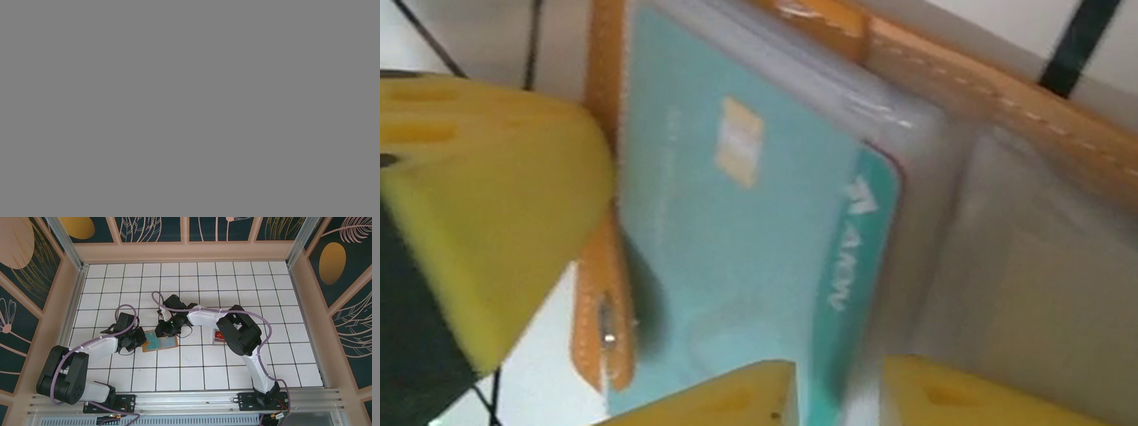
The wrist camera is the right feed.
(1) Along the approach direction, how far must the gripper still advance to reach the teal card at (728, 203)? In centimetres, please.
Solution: About 2.2cm
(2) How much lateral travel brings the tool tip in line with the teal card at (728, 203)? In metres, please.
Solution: Left 0.015m
